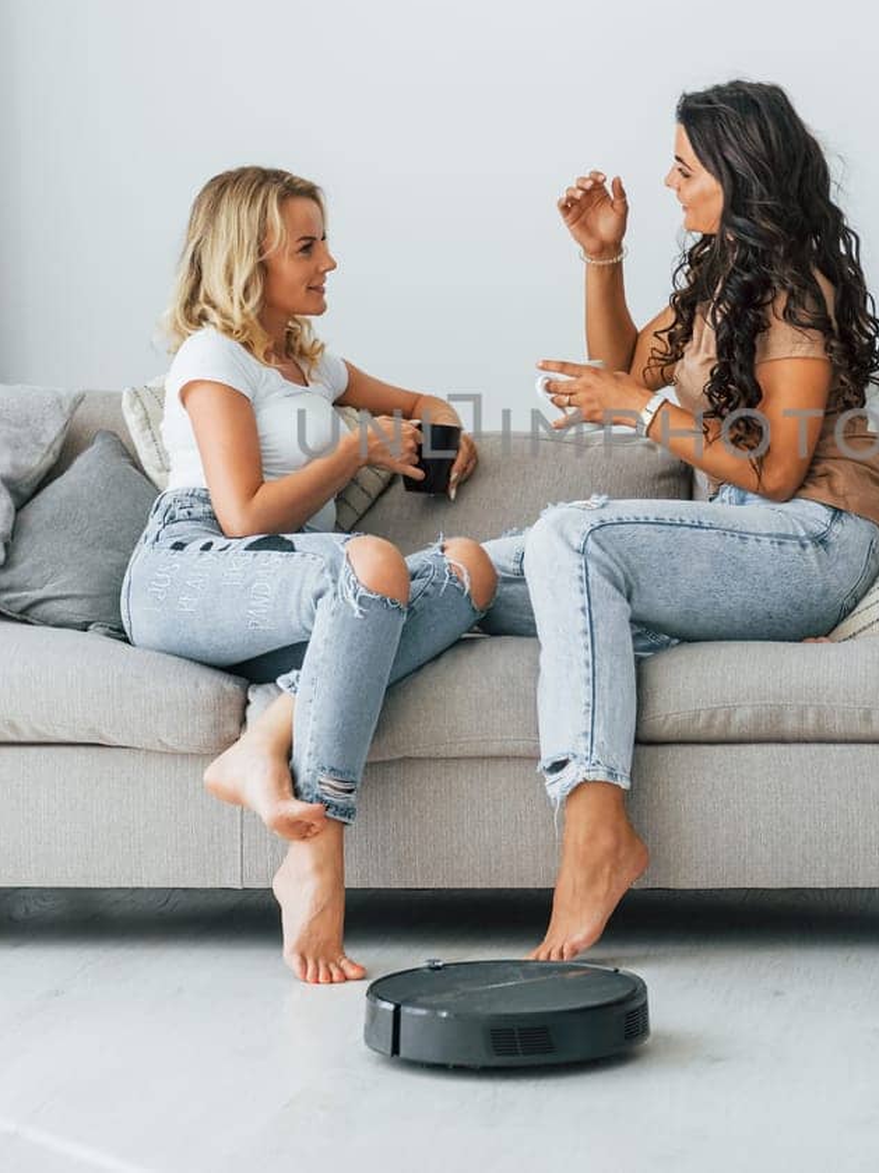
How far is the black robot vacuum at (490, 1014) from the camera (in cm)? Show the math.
Endpoints: (364, 1014), (649, 1014)
Real size: about 28.1 cm
Apparent size = 649 - 364 = 285 px
Focal length: about 2160 px
Depth = focal length * real size / apparent size = 2160 * 28.1 / 285 = 213.0 cm
